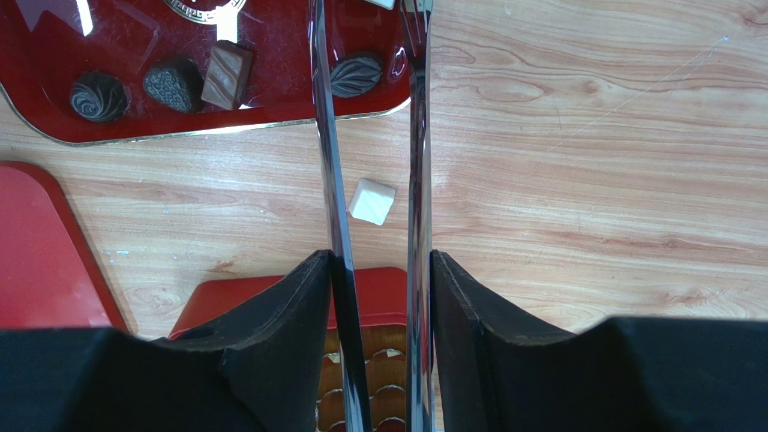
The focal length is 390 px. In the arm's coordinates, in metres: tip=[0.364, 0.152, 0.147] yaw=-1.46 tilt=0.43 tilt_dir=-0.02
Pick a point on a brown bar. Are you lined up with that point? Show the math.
Brown bar: at (225, 75)
Going straight down, the gripper lands at: (368, 156)
Error right in the image ≈ -0.080 m
Error up in the image ≈ 0.057 m
Image right, in the arm's axes = (cos(yaw), sin(yaw)) = (cos(-1.46), sin(-1.46)) = (0.111, -0.994)
Image up, in the arm's axes = (-sin(yaw), cos(yaw)) = (0.994, 0.111)
Move = error right * image right + error up * image up = -0.080 * (0.111, -0.994) + 0.057 * (0.994, 0.111) = (0.048, 0.086) m
Goal = tip + move = (0.364, 0.152) + (0.048, 0.086) = (0.412, 0.238) m
Length of the move = sqrt(0.048^2 + 0.086^2) = 0.098 m
Lined up (within 0.02 m)? 0.098 >= 0.02, so no
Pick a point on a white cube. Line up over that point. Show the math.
White cube: at (372, 200)
Going straight down, the gripper lands at: (368, 156)
Error right in the image ≈ 0.002 m
Error up in the image ≈ -0.027 m
Image right, in the arm's axes = (cos(yaw), sin(yaw)) = (cos(-1.46), sin(-1.46)) = (0.111, -0.994)
Image up, in the arm's axes = (-sin(yaw), cos(yaw)) = (0.994, 0.111)
Move = error right * image right + error up * image up = 0.002 * (0.111, -0.994) + (-0.027) * (0.994, 0.111) = (-0.027, -0.005) m
Goal = tip + move = (0.364, 0.152) + (-0.027, -0.005) = (0.337, 0.147) m
Length of the move = sqrt((-0.027)^2 + (-0.005)^2) = 0.027 m
Lined up before moving (within 0.02 m)? 0.027 >= 0.02, so no
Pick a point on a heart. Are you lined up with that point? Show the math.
Heart: at (173, 84)
Going straight down, the gripper lands at: (368, 156)
Error right in the image ≈ -0.111 m
Error up in the image ≈ 0.053 m
Image right, in the arm's axes = (cos(yaw), sin(yaw)) = (cos(-1.46), sin(-1.46)) = (0.111, -0.994)
Image up, in the arm's axes = (-sin(yaw), cos(yaw)) = (0.994, 0.111)
Move = error right * image right + error up * image up = -0.111 * (0.111, -0.994) + 0.053 * (0.994, 0.111) = (0.040, 0.116) m
Goal = tip + move = (0.364, 0.152) + (0.040, 0.116) = (0.404, 0.268) m
Length of the move = sqrt(0.040^2 + 0.116^2) = 0.123 m
Lined up (within 0.02 m)? 0.123 >= 0.02, so no
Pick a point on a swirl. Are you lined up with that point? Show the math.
Swirl: at (99, 97)
Going straight down, the gripper lands at: (368, 156)
Error right in the image ≈ -0.155 m
Error up in the image ≈ 0.046 m
Image right, in the arm's axes = (cos(yaw), sin(yaw)) = (cos(-1.46), sin(-1.46)) = (0.111, -0.994)
Image up, in the arm's axes = (-sin(yaw), cos(yaw)) = (0.994, 0.111)
Move = error right * image right + error up * image up = -0.155 * (0.111, -0.994) + 0.046 * (0.994, 0.111) = (0.029, 0.159) m
Goal = tip + move = (0.364, 0.152) + (0.029, 0.159) = (0.393, 0.311) m
Length of the move = sqrt(0.029^2 + 0.159^2) = 0.162 m
Lined up (within 0.02 m)? 0.162 >= 0.02, so no
